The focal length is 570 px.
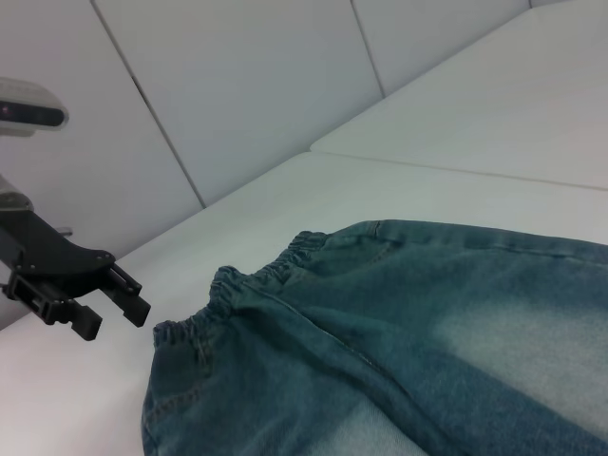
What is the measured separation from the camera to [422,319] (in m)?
0.450

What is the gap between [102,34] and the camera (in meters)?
0.804

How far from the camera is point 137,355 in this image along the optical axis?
0.595 m

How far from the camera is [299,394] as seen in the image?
0.425 m

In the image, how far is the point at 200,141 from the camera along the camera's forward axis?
0.914 m

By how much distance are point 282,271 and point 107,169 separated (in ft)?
1.275

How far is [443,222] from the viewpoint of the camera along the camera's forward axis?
58.1 centimetres

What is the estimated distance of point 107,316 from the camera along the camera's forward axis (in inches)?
27.92

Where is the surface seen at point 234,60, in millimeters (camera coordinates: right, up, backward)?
(-120, 266, -909)

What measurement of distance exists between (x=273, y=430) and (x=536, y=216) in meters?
0.301

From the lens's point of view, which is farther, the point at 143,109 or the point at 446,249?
the point at 143,109

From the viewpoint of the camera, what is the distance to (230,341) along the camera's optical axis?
1.746ft

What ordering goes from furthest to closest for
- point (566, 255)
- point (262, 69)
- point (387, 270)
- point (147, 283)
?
point (262, 69)
point (147, 283)
point (387, 270)
point (566, 255)

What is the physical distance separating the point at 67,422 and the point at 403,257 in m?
0.347

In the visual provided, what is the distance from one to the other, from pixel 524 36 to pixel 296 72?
0.427 metres

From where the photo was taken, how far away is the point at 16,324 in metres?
0.814

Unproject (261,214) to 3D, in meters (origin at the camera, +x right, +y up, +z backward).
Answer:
(-0.068, 0.022, -0.807)

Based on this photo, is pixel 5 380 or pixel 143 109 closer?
pixel 5 380

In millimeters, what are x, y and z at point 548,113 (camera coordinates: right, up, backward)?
(292, 142, -712)

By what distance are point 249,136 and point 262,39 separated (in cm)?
15.4

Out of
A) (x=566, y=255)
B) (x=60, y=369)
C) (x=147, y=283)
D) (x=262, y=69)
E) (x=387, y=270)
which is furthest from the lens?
(x=262, y=69)

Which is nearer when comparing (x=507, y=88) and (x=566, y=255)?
(x=566, y=255)

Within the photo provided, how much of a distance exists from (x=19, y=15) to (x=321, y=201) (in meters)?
0.458
